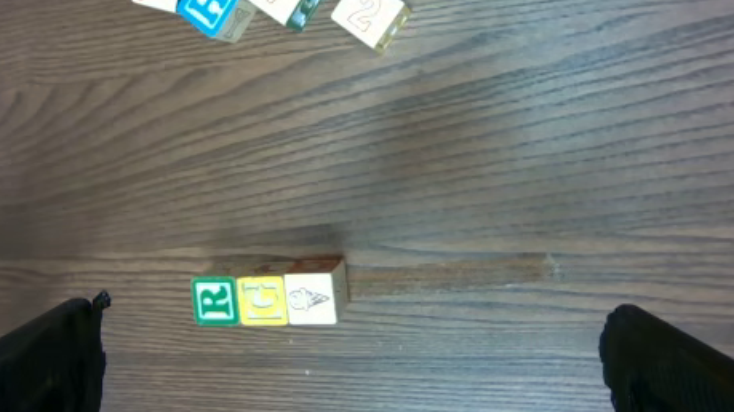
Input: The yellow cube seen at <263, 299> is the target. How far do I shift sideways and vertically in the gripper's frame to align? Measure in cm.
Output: 6.2 centimetres left, 14.3 centimetres down
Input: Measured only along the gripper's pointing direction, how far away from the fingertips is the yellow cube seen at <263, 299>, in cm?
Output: About 16.8 centimetres
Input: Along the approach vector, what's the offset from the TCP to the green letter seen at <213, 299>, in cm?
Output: About 17.3 centimetres
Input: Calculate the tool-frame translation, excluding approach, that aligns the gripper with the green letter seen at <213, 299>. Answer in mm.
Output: 93 millimetres left, 148 millimetres down
